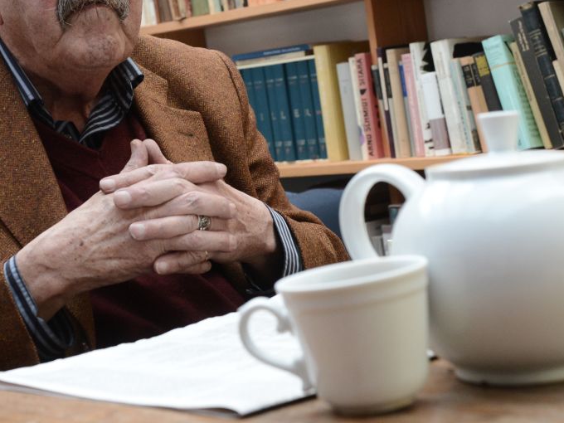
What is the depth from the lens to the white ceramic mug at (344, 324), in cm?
64.6
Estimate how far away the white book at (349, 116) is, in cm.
281.8
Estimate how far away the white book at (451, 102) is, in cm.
253.7
